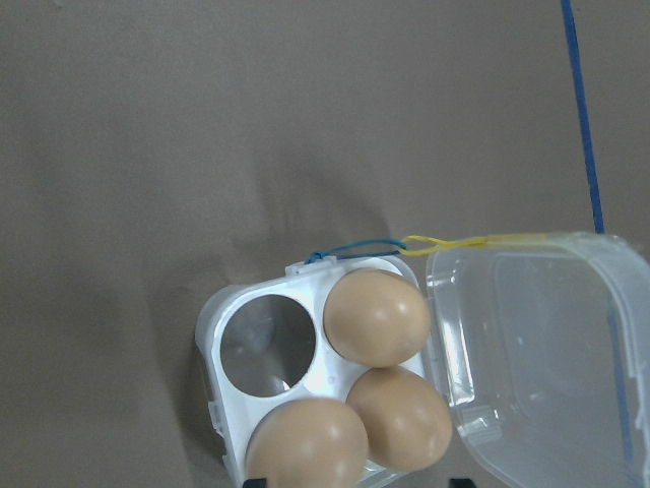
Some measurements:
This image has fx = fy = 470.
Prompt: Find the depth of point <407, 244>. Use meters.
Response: About 0.266 m.

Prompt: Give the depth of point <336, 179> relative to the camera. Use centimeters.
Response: About 24.7 cm.

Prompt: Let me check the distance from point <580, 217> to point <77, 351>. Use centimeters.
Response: About 32.0 cm.

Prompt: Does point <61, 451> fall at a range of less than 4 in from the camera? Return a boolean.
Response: False

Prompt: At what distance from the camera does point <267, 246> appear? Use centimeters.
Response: About 23.0 cm.

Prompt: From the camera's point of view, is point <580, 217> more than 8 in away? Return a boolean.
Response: True

